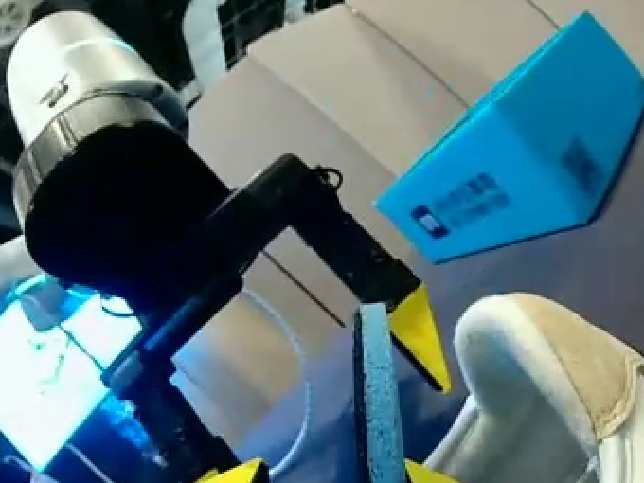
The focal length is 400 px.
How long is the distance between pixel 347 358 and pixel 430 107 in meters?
1.78

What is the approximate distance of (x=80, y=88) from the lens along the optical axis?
175 mm

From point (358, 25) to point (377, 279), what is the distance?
7.712 feet

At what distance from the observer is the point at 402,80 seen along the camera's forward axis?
2.04m

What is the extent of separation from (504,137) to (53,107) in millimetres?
344

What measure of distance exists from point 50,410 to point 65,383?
144 millimetres

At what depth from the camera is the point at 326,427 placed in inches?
18.36

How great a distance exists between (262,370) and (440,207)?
1555 millimetres

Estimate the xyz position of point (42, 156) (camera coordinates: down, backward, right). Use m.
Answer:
(-0.031, -0.101, -0.086)

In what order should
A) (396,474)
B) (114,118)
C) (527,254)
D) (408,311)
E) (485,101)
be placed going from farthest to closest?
(485,101), (527,254), (408,311), (114,118), (396,474)

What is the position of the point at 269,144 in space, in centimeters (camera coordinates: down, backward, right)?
(-46.5, -185.6, -24.5)

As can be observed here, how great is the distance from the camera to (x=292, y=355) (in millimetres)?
1856

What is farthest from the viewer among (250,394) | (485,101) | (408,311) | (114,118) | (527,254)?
(250,394)

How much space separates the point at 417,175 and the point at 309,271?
1.40 m

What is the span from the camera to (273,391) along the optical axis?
1.83 meters

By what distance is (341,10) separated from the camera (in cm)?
210.0

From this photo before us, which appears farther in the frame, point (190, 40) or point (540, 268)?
point (190, 40)

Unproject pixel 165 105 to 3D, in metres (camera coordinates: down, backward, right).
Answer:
(-0.080, -0.205, -0.087)

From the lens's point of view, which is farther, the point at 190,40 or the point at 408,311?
the point at 190,40

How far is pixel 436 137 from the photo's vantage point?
198.6 centimetres

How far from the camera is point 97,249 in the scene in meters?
0.13

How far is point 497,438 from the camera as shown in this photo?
10.9 cm

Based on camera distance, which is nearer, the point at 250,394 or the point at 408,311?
the point at 408,311
